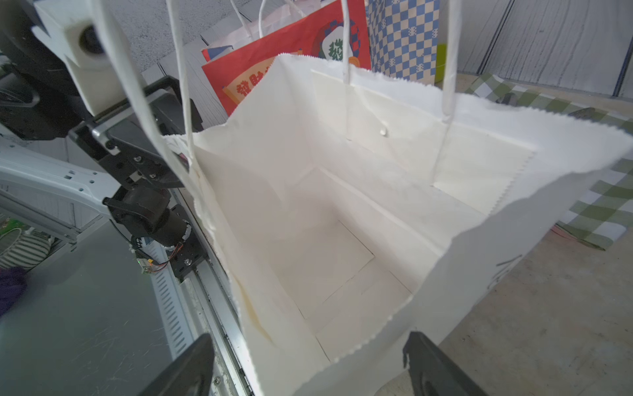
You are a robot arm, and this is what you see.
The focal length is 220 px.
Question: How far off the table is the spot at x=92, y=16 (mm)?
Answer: Its height is 321 mm.

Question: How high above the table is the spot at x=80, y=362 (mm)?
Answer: It's 0 mm up.

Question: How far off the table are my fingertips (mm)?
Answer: The drop is 229 mm.

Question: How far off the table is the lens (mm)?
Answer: The camera is at 333 mm.

